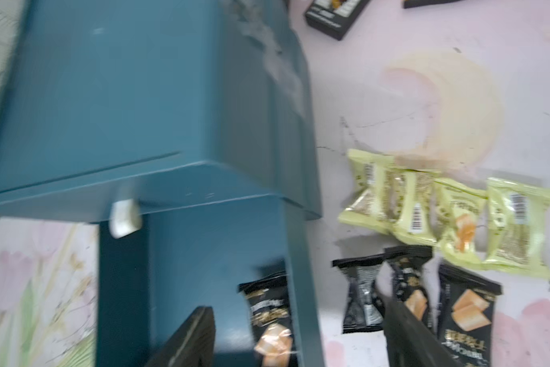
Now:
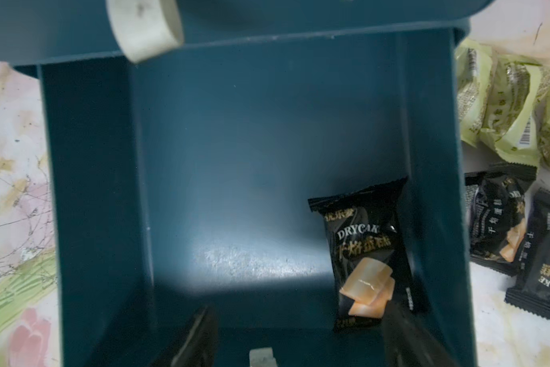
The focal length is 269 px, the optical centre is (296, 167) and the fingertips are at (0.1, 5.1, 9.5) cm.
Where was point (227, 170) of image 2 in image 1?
[200, 264]
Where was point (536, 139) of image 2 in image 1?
[427, 225]
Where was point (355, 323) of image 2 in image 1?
out of view
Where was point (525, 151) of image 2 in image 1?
[420, 235]
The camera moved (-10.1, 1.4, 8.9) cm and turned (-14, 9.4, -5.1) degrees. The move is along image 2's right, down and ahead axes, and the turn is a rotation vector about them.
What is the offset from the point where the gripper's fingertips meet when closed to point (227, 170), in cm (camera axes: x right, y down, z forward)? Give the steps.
Match in image 1: (200, 264)
Lens distortion: small
With the camera's turn undone = (200, 264) rotated by (14, -9.4, 5.1) degrees = (148, 188)
Disparity in x = 148 - 227 = -79 px
Pixels from centre = 148 - 296 = -148 px
Depth = (focal length · move right - pixels from centre · move ahead) / disparity = (269 · (-10.1) - (-148) · 8.9) / (-79) = (-2716.9 - (-1317.2)) / (-79) = -1399.7 / (-79) = 17.7 cm
Right of the camera = (x - centre x) · depth / focal length = (227 - 296) · 17.7 / 269 = -4.5 cm
Down from the camera = (y - centre y) · depth / focal length = (170 - 167) · 17.7 / 269 = 0.2 cm
Offset = (right, down, depth) - fingertips = (-4.5, 0.2, 17.7) - (0.1, 5.1, 9.5) = (-4.6, -4.9, 8.2) cm
Between the fingers? no
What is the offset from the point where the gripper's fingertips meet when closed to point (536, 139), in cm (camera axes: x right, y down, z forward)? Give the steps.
Match in image 1: (427, 225)
Lens distortion: small
With the camera's turn undone = (427, 225) rotated by (14, -9.4, 5.1) degrees = (371, 165)
Disparity in x = 371 - 536 = -165 px
Pixels from centre = 371 - 296 = 75 px
Depth = (focal length · move right - pixels from centre · move ahead) / disparity = (269 · (-10.1) - 75 · 8.9) / (-165) = (-2716.9 - 667.5) / (-165) = -3384.4 / (-165) = 20.5 cm
Right of the camera ≈ 18.4 cm
Down from the camera ≈ -1.9 cm
Offset = (right, down, depth) - fingertips = (18.4, -1.9, 20.5) - (0.1, 5.1, 9.5) = (18.3, -7.0, 11.0) cm
Between the fingers? no
